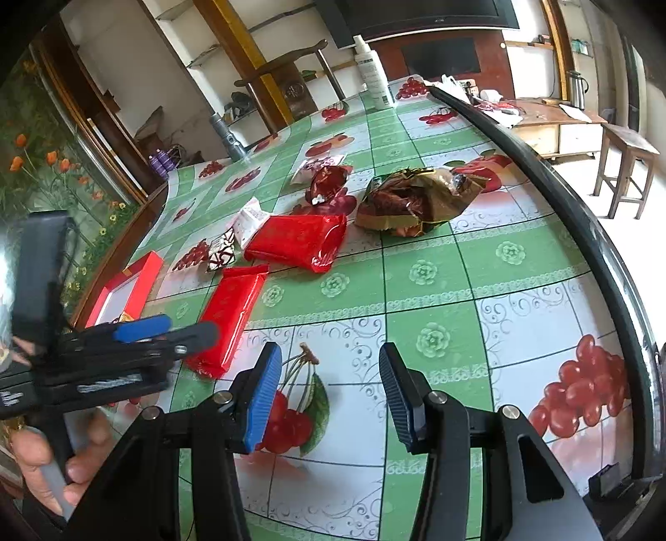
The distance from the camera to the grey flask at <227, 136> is 0.560 metres.
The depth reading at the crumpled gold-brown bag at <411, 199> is 0.174 metres.
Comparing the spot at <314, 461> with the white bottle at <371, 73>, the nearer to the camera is the spot at <314, 461>.
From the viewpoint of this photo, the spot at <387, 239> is 0.205 metres away.
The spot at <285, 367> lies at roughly 0.170 metres from the camera.
